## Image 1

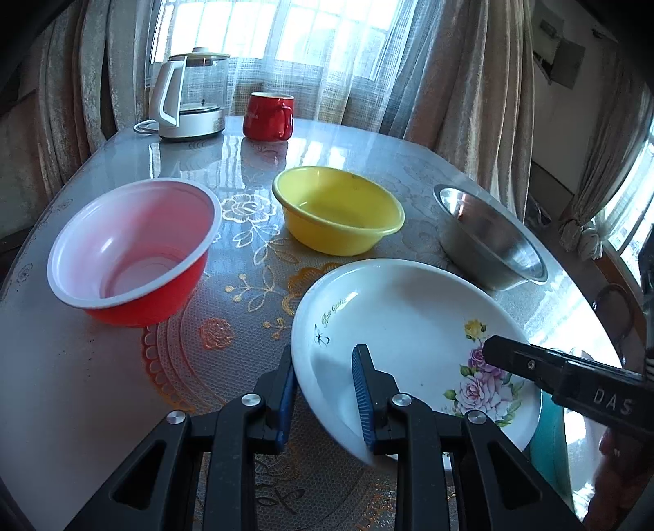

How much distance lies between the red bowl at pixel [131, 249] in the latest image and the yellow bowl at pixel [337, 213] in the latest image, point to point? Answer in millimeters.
Approx. 197 mm.
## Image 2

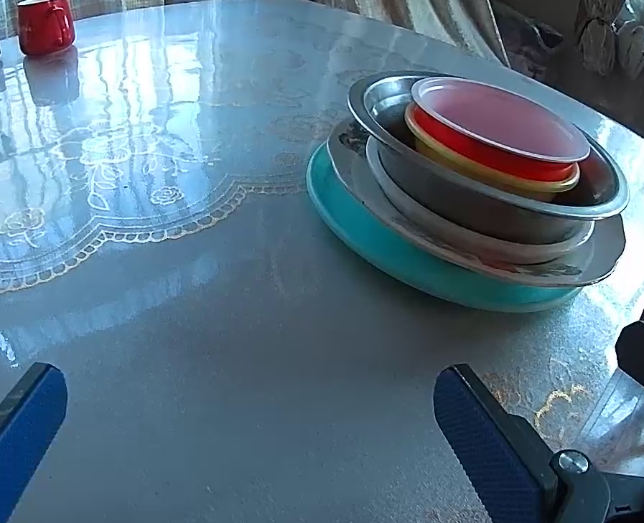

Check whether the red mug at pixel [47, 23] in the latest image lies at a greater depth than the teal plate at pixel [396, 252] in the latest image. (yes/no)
Yes.
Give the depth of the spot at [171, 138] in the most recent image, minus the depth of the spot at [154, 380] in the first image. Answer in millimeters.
215 mm.
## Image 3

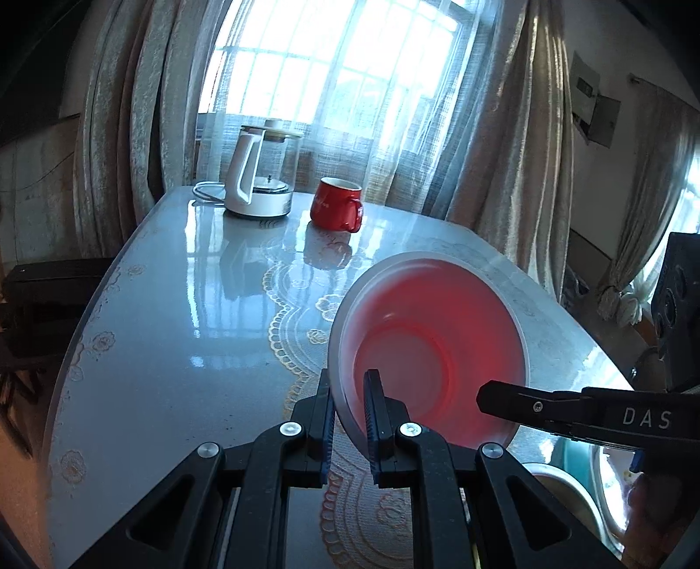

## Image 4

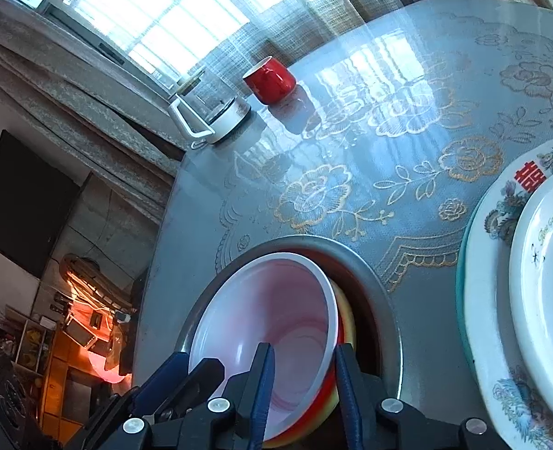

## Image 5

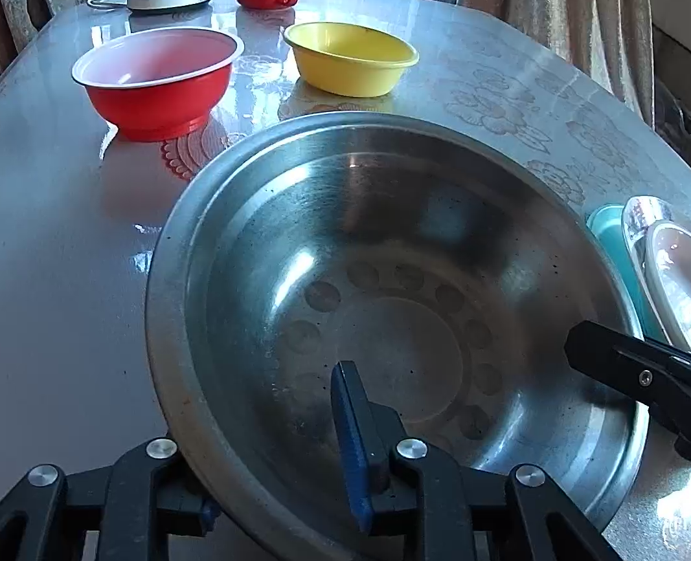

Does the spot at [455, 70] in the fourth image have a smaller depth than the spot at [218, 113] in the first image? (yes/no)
Yes.
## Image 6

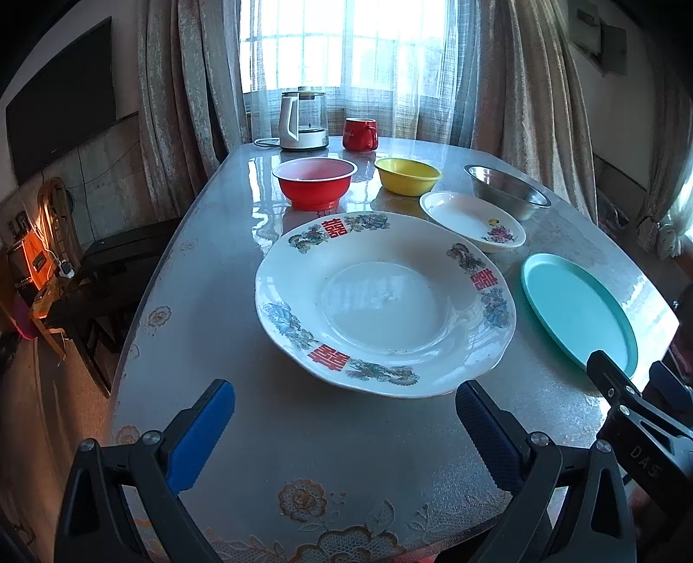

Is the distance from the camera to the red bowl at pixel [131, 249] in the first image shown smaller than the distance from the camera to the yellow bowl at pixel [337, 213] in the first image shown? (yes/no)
Yes.
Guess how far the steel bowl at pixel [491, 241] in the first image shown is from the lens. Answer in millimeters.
Approx. 283 mm.
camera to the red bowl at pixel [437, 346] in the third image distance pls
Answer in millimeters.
Approx. 166 mm.
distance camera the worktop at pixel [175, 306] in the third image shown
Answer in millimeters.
Approx. 232 mm.
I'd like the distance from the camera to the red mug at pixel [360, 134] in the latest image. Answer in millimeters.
Approx. 570 mm.
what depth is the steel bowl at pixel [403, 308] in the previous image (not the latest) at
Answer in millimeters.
Approx. 167 mm.
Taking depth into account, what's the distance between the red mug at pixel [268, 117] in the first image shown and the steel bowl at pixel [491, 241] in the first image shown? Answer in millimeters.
Approx. 394 mm.
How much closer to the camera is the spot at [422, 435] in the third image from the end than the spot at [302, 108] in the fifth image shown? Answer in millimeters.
227 mm.
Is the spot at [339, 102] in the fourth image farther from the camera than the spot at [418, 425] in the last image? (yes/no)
Yes.
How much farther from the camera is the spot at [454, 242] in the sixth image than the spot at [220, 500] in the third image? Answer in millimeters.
182 mm.
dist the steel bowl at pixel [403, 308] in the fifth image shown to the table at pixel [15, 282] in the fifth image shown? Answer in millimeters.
Approx. 184 mm.
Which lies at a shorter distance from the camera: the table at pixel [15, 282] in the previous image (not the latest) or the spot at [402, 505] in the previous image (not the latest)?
The spot at [402, 505] in the previous image (not the latest).
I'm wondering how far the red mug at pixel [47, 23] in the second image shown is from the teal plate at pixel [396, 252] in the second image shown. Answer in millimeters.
Approx. 585 mm.
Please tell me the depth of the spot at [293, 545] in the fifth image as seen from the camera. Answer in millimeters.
Approx. 62 mm.
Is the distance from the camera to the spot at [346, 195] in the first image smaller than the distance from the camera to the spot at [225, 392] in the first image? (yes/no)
No.
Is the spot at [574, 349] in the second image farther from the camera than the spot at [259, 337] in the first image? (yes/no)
Yes.
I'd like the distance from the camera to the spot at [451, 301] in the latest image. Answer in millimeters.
Approx. 208 mm.
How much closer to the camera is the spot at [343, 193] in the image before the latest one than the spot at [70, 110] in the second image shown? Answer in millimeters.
196 mm.
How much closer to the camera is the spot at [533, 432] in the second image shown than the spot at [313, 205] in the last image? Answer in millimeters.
256 mm.
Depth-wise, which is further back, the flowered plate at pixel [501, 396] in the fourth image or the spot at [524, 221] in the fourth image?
The spot at [524, 221] in the fourth image.
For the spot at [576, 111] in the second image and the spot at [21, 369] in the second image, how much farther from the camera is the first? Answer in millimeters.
Approx. 369 mm.
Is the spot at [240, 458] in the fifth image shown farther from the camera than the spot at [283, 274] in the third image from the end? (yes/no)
No.
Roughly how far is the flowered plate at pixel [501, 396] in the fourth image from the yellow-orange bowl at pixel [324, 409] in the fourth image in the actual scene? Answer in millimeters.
Approx. 80 mm.
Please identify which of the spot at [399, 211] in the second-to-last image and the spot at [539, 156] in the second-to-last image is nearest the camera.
The spot at [399, 211] in the second-to-last image.
